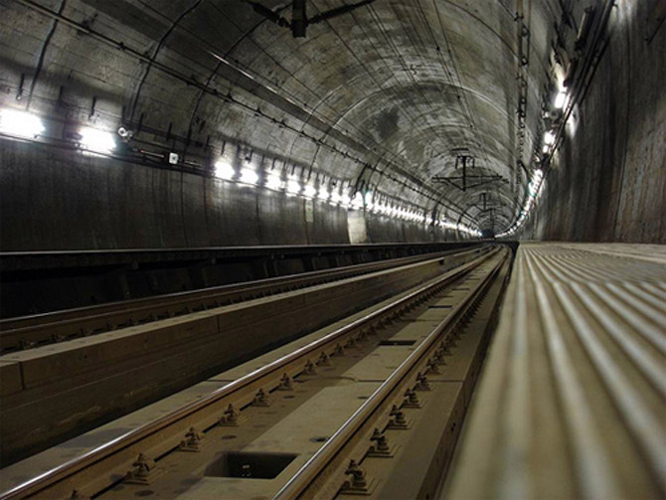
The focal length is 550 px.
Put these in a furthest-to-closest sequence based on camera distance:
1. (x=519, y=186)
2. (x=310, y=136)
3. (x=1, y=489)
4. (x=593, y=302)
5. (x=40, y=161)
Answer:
(x=519, y=186)
(x=310, y=136)
(x=40, y=161)
(x=1, y=489)
(x=593, y=302)

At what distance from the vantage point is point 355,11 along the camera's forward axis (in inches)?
596

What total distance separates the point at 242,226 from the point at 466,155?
21.7 meters

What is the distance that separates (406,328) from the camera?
8570mm

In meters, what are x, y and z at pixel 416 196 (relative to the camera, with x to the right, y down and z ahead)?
(6.18, -4.00, 41.31)

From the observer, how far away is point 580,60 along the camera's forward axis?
11375mm

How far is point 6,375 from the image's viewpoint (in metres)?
4.50

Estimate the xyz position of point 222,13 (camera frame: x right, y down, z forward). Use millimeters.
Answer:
(-2666, -5691, 13344)

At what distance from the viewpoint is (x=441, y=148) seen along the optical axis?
112 feet

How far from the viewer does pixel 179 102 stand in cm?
1468

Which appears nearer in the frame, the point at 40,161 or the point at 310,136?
the point at 40,161

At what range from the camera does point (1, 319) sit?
7.61 metres

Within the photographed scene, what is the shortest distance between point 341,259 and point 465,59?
8155 mm

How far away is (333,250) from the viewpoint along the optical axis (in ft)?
62.2

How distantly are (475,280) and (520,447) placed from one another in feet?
47.3

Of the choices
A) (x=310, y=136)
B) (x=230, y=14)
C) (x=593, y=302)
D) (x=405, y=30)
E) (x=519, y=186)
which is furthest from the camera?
(x=519, y=186)

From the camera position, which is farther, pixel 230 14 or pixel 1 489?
pixel 230 14

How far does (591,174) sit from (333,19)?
8005 millimetres

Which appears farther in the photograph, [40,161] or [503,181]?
[503,181]

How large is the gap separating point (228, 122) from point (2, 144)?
728 centimetres

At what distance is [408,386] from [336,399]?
661 millimetres

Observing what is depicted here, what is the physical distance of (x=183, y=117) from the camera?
15.1 m

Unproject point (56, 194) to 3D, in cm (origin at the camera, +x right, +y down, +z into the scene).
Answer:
(-586, -118, 1175)
